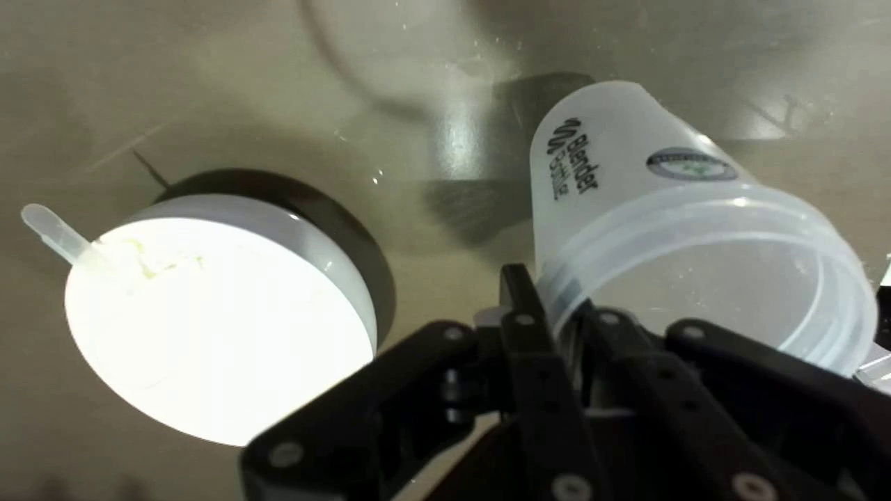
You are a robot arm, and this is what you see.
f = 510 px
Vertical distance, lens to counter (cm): 26
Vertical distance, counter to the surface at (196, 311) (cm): 6
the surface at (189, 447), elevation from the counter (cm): 0
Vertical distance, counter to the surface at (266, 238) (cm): 6
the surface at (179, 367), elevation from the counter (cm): 6
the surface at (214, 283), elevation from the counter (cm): 6
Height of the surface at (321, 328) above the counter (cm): 6
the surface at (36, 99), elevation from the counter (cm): 0
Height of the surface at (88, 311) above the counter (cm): 7
